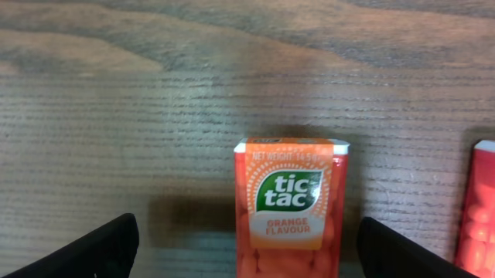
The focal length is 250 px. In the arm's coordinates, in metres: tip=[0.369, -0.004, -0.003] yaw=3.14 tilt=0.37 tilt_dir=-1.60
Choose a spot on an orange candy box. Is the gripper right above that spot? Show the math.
Orange candy box: pixel (290, 204)
Where the gripper would land: (242, 232)
Gap right in the picture: about 0.016 m
Gap up in the picture: about 0.017 m
Picture right, in the arm's axes = (cos(yaw), sin(yaw)) = (cos(3.14), sin(3.14)) = (-1.000, 0.002)
Picture up, in the arm's axes = (-sin(yaw), cos(yaw)) = (-0.002, -1.000)
Move = gap right * picture right + gap up * picture up = 0.016 * (-1.000, 0.002) + 0.017 * (-0.002, -1.000) = (-0.016, -0.017) m
Target = tip + move = (0.369, -0.004) + (-0.016, -0.017) = (0.353, -0.021) m
Distance to move = sqrt((-0.016)^2 + (-0.017)^2) = 0.023 m
Lined up (within 0.02 m)? 0.023 >= 0.02, so no
